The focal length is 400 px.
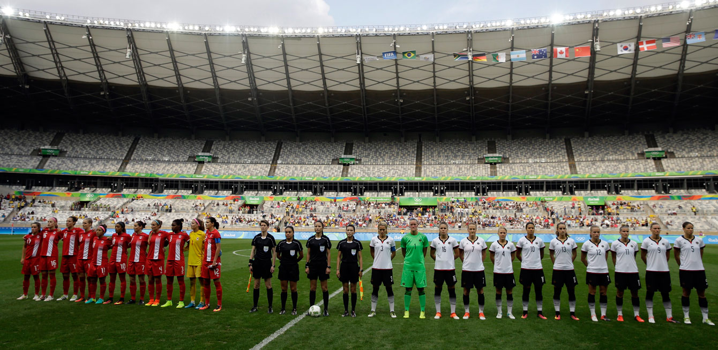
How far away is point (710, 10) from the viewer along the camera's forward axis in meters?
34.9

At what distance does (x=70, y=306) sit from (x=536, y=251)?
433 inches

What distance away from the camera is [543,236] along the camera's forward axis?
106 ft

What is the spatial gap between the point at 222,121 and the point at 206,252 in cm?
5073

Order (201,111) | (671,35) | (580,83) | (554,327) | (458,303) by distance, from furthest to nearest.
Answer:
(201,111), (580,83), (671,35), (458,303), (554,327)

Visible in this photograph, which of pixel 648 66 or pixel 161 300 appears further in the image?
pixel 648 66

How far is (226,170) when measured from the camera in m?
57.2

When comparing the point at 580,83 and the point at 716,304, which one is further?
the point at 580,83

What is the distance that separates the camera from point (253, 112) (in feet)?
179

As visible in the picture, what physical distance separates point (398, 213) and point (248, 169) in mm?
23919

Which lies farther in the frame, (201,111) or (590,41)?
(201,111)

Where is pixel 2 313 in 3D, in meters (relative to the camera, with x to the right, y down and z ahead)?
(-8.02, 3.11, 8.95)

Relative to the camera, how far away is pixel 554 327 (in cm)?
805

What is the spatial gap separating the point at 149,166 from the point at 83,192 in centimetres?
852

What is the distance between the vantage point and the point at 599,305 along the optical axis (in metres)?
9.85

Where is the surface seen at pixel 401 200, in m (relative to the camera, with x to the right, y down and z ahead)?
(5.50, 3.29, 51.44)

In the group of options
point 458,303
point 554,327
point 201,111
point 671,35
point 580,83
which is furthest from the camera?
point 201,111

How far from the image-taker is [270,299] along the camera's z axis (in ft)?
30.2

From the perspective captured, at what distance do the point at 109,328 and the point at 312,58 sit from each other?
3888 centimetres

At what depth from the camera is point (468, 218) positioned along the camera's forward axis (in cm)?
4297

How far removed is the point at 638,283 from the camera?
337 inches

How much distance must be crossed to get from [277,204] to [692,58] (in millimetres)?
47032

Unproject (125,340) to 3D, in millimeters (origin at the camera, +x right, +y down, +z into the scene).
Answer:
(-4130, 2919, 7031)
